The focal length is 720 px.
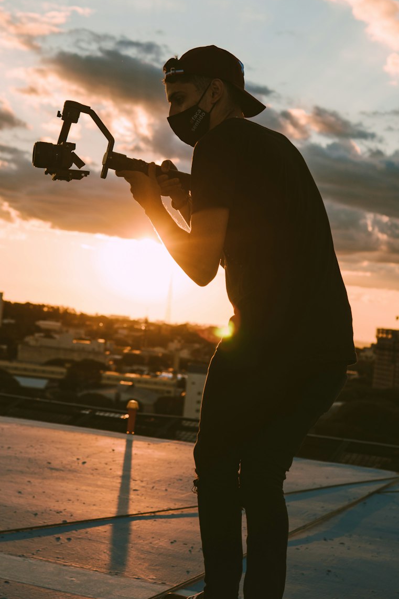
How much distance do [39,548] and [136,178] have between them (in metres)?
1.44

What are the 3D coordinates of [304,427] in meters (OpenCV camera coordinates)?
(0.28, 0.34, 1.88)

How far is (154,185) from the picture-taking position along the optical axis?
2081 mm

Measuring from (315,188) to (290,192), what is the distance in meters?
0.12

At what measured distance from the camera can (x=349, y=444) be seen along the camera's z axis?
7481 millimetres

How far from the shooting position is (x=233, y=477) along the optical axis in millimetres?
1915

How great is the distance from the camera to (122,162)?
6.89 feet

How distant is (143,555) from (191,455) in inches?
115

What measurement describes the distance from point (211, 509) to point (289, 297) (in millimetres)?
615

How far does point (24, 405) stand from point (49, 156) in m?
6.72

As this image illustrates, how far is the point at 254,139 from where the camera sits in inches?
73.6

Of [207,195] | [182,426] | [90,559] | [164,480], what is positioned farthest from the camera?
[182,426]

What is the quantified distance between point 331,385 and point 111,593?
98 cm

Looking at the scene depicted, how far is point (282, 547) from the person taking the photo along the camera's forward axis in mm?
1805

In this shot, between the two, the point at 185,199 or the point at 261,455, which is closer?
the point at 261,455

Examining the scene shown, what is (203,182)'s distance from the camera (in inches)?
71.9

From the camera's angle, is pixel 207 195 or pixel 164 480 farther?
pixel 164 480

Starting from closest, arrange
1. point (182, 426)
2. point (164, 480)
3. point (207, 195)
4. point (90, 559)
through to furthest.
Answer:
point (207, 195) → point (90, 559) → point (164, 480) → point (182, 426)

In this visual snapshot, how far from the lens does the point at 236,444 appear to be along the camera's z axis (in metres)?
1.86

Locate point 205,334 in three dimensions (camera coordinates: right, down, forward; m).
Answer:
(0.03, 0.18, 3.79)

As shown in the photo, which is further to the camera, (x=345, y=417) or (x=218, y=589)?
(x=345, y=417)

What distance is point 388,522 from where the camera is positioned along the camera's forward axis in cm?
378

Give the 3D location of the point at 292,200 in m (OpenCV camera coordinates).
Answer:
(0.24, -0.26, 1.89)
